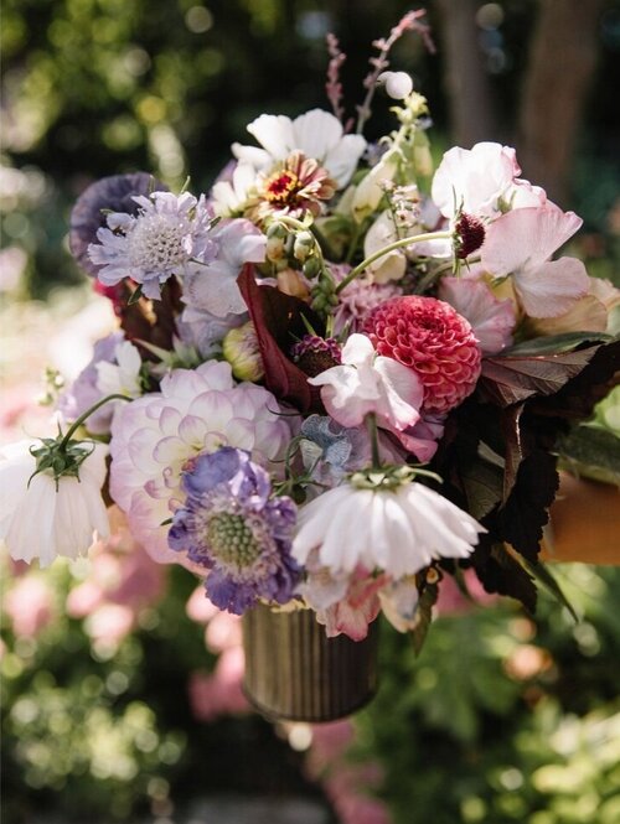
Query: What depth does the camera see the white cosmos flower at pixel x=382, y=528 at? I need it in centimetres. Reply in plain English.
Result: The distance from the camera to the white cosmos flower at pixel x=382, y=528 is 60.4 cm.
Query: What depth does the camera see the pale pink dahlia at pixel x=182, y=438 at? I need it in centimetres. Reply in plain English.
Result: The distance from the camera to the pale pink dahlia at pixel x=182, y=438 is 69.1 cm.
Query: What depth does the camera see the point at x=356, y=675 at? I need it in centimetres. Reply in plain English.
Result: The distance from the camera to the point at x=356, y=675 is 90.4 cm.
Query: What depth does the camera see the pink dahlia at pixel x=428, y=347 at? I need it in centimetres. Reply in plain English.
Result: The distance from the camera to the pink dahlia at pixel x=428, y=347 is 69.5 cm.
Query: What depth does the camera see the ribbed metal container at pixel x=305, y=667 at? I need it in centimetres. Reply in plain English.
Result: The distance from the camera to the ribbed metal container at pixel x=305, y=667 is 88.1 cm.
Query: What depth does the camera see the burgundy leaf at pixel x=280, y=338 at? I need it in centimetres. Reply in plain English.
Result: The distance from the camera to the burgundy leaf at pixel x=280, y=338 is 72.5 cm.
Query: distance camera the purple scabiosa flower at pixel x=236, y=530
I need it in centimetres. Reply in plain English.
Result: In this image, the depth of the purple scabiosa flower at pixel x=236, y=530 is roughly 63.3 cm.
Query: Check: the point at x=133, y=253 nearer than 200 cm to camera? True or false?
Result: true
